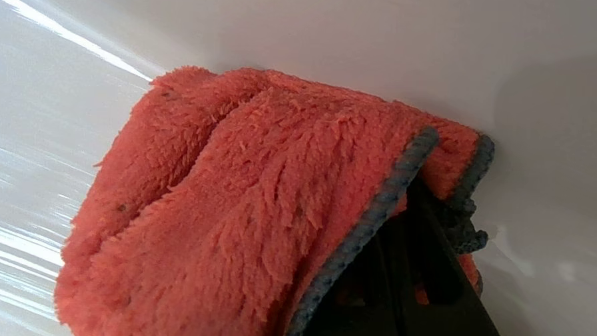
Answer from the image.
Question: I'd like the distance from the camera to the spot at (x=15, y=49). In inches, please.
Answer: 5 in

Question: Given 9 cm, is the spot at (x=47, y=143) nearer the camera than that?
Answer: Nope

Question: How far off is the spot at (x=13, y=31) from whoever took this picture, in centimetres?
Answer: 13 cm

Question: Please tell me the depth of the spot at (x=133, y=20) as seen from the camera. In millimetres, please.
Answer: 128 mm

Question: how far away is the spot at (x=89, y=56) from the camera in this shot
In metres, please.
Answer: 0.13 m

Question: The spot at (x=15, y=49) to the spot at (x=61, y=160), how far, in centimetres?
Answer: 3 cm

